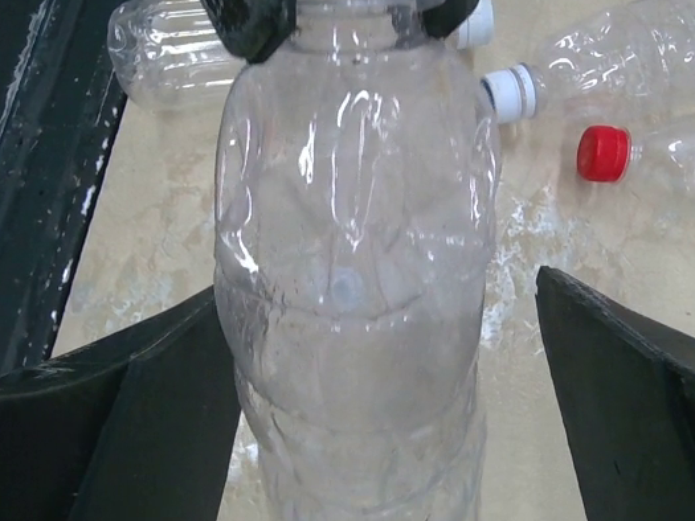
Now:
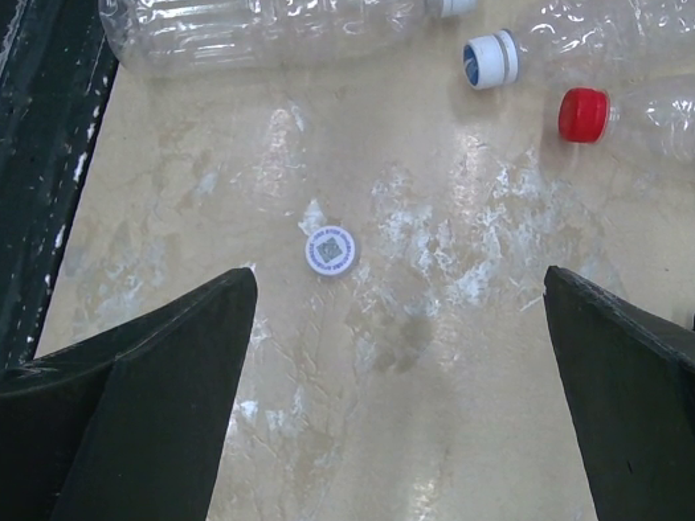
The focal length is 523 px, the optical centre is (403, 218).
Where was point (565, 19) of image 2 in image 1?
[586, 54]
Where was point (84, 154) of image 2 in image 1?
[92, 186]
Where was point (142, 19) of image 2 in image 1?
[150, 54]
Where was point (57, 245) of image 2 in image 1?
[64, 280]
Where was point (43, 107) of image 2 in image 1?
[52, 139]
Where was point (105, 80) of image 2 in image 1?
[114, 110]
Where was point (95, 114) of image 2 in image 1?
[104, 146]
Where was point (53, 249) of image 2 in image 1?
[60, 284]
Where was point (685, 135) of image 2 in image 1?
out of view
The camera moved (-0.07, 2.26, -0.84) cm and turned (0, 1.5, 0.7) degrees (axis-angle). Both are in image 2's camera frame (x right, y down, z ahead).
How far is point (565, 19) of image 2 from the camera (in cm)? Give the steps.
Same point in image 1: (586, 54)
Lens distortion: small
Without the rotation = (586, 54) rotated by (0, -1.5, -0.7) degrees = (569, 53)
Shift in y = 53 - 19 = 34 px
Pixels from centre = 53 - 218 = -165 px
Depth = (focal length × move down - pixels from centre × move ahead) / shift = (523 × 2.26 - (-165) × (-0.84)) / 34 = (1181.98 - 138.6) / 34 = 1043.38 / 34 = 30.7 cm
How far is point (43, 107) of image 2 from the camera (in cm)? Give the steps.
Same point in image 1: (52, 139)
Lens distortion: small
Without the rotation = (52, 139) rotated by (0, -1.5, -0.7) degrees = (31, 142)
Shift in y = 142 - 107 = 35 px
Pixels from centre = 142 - 218 = -76 px
Depth = (focal length × move down - pixels from centre × move ahead) / shift = (523 × 2.26 - (-76) × (-0.84)) / 35 = (1181.98 - 63.84) / 35 = 1118.14 / 35 = 31.9 cm
